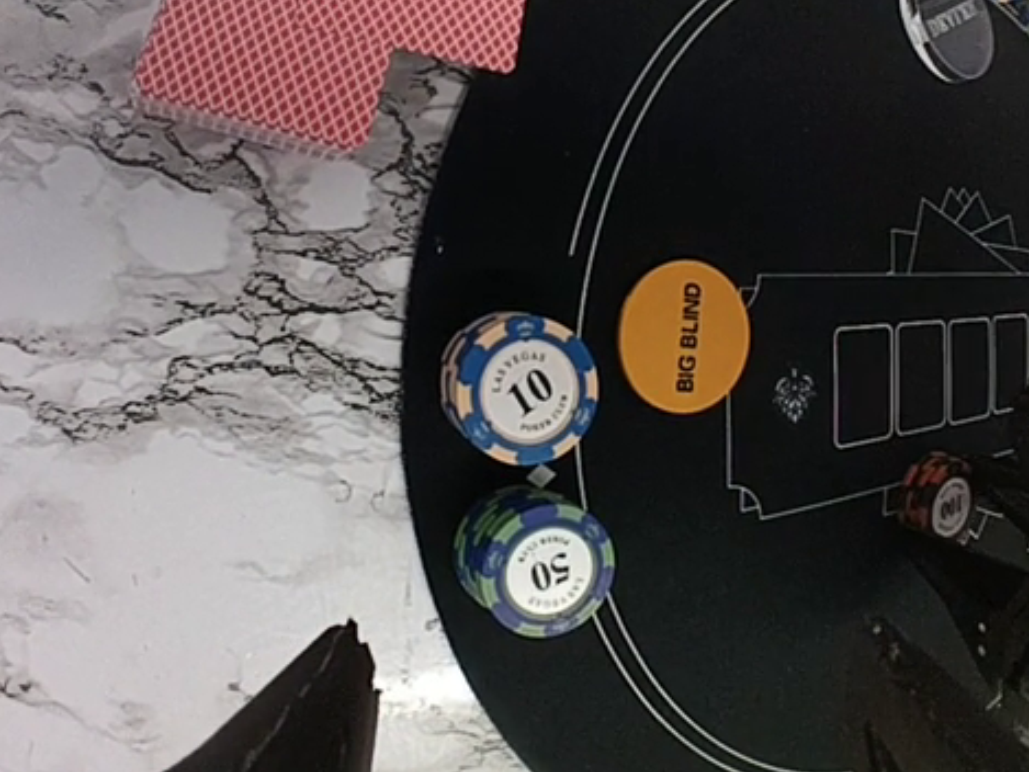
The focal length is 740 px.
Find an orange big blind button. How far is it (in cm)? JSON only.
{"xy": [683, 332], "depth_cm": 23.5}
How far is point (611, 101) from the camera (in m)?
0.231
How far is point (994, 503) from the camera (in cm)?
28.1
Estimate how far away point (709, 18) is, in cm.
25.0
